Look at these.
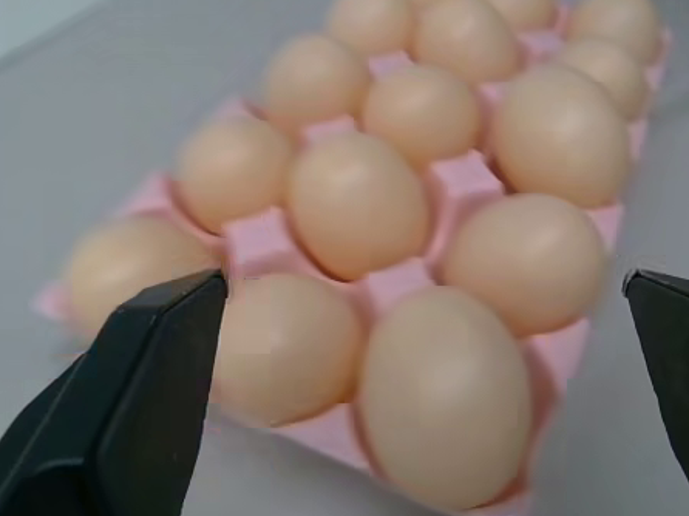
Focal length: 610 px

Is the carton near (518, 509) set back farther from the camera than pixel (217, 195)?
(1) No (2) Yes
1
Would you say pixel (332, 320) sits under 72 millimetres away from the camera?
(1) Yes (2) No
2
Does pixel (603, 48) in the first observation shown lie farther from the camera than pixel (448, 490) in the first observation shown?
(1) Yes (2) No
1
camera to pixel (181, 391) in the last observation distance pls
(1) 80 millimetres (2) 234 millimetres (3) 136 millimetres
1
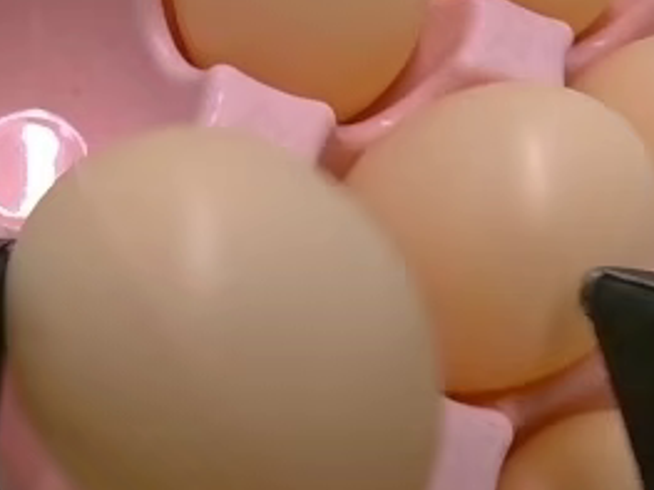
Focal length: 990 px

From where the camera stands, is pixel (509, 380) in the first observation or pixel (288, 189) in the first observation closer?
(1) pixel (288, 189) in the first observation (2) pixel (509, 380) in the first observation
2
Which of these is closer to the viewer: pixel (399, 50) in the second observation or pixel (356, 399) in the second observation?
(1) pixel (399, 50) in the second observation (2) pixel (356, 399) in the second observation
2
